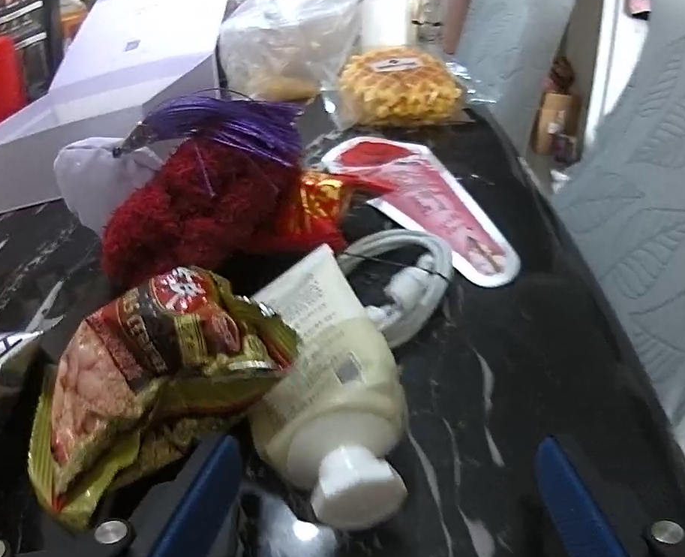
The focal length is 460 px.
How much distance separates the camera from pixel column 579, row 543? No need to be exact. ~7 centimetres
How much distance separates the camera from pixel column 556, row 503? No need to be exact. ~9 centimetres
How much distance separates the camera from pixel column 275, row 294? No need to be exact. ~16 centimetres
